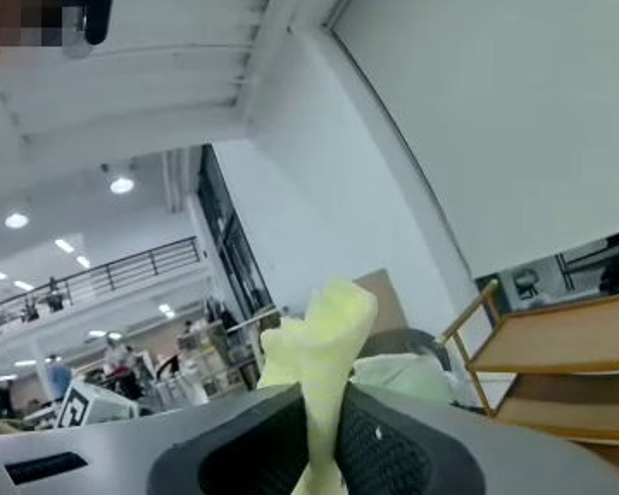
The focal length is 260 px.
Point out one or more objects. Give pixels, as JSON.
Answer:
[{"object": "cloth", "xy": [321, 354]}]

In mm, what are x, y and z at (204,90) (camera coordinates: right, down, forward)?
(-895, -1329, 1965)

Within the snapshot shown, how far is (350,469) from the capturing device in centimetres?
8.3

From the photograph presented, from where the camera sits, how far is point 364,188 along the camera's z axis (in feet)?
4.564

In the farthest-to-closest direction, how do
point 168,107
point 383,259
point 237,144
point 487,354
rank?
1. point 237,144
2. point 168,107
3. point 383,259
4. point 487,354

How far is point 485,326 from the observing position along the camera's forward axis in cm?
116.0

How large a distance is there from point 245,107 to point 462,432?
2531 mm

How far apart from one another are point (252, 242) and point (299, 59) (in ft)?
7.157

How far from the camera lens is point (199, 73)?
5.841ft

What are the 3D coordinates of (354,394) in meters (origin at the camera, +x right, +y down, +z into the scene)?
(0.017, 0.056, 0.090)

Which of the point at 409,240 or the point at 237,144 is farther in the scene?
the point at 237,144

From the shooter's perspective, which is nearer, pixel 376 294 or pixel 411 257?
pixel 411 257

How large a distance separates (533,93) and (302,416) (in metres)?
1.261

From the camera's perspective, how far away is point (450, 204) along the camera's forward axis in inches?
47.19

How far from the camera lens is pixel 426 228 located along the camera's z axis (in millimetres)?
1184

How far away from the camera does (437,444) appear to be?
0.057 metres

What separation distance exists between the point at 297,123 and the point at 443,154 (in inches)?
40.41

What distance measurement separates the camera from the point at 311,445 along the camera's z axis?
92 mm
